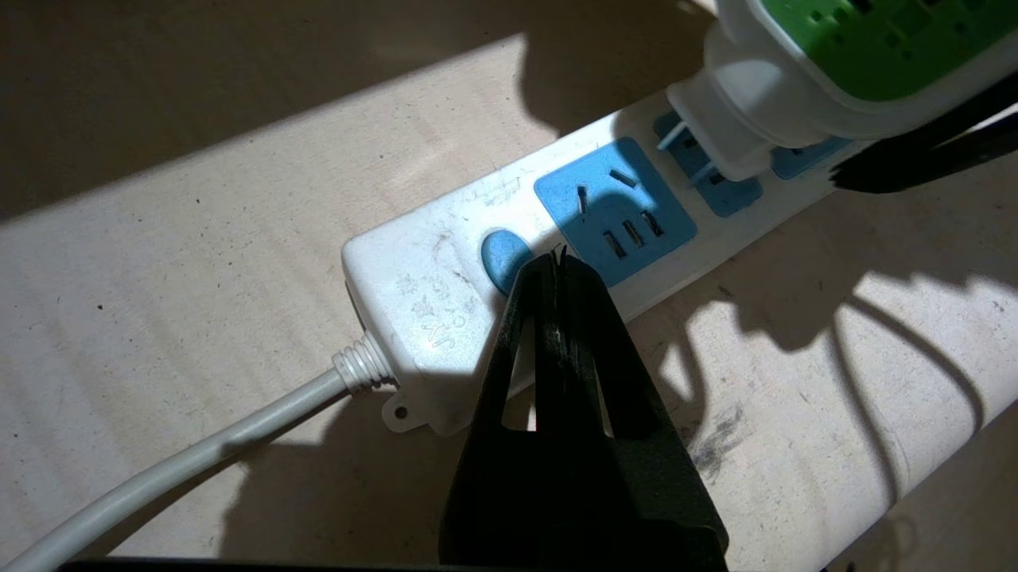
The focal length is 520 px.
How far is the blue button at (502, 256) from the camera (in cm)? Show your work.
True size ≈ 1.4 cm
Opposite edges: (489, 277), (517, 235)
Size in the image = sqrt((517 - 489)^2 + (277 - 235)^2) = 50 px
Distance = focal length * true size / size in the image = 520 * 1.4 / 50 = 14.6 cm
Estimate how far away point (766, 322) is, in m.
0.172
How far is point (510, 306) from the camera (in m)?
0.117
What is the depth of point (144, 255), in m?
0.148
